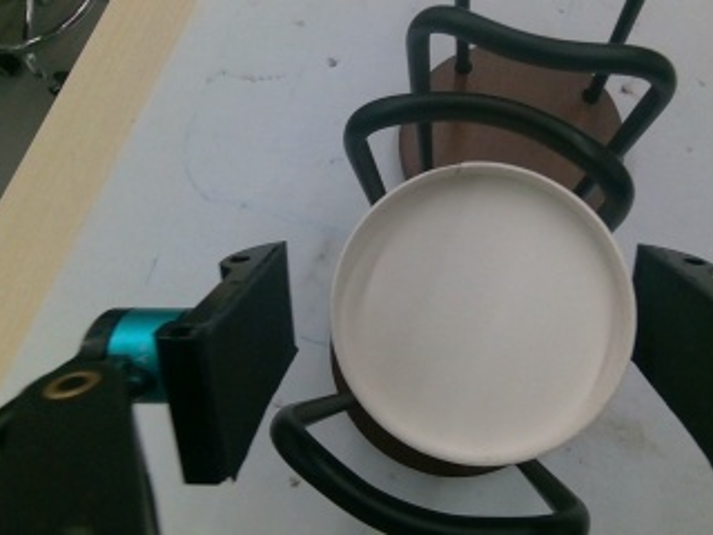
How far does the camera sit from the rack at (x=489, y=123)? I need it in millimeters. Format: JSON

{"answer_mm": 90}

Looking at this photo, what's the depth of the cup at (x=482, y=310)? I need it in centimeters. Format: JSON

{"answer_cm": 7.6}

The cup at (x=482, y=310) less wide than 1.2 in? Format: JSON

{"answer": false}

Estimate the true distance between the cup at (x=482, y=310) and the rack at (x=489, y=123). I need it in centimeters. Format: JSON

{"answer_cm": 3.6}

